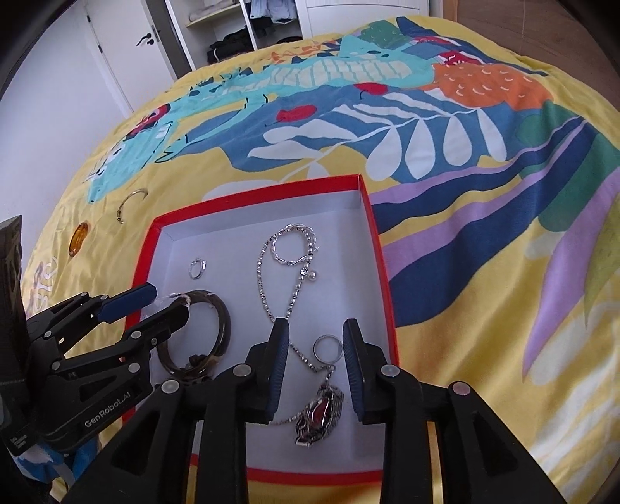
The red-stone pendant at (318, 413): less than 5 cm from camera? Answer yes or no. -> no
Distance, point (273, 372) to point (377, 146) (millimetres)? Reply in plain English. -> Point (273, 372) and point (377, 146) are 243 mm apart.
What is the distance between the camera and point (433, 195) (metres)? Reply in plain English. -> Point (433, 195) sits 0.193 m from the camera.
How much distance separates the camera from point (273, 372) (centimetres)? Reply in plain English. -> From where the picture was taken, point (273, 372) is about 7.8 cm away.
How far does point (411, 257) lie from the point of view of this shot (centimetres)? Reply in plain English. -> Looking through the camera, point (411, 257) is about 17.4 cm away.
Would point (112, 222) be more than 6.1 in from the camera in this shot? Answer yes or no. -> yes
